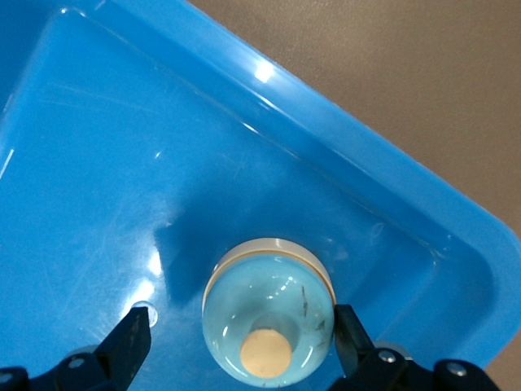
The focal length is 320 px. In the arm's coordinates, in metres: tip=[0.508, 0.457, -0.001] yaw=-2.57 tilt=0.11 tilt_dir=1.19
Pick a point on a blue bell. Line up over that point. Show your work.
Blue bell: at (268, 308)
Spot straight below the gripper: (241, 311)
Offset right in the picture ≈ 0.016 m
Offset up in the picture ≈ 0.022 m
Picture right, in the arm's axes = (cos(yaw), sin(yaw)) = (cos(-2.57), sin(-2.57)) = (-0.841, -0.541)
Picture up, in the arm's axes = (-sin(yaw), cos(yaw)) = (0.541, -0.841)
Move = offset right × picture right + offset up × picture up = 0.016 × (-0.841, -0.541) + 0.022 × (0.541, -0.841) = (-0.002, -0.027) m
Target = tip + move = (0.508, 0.457) + (-0.002, -0.027) = (0.506, 0.430) m
Distance to move = √((-0.002)² + (-0.027)²) = 0.027 m
Already lined up (within 0.02 m)? 0.027 ≥ 0.02, so no
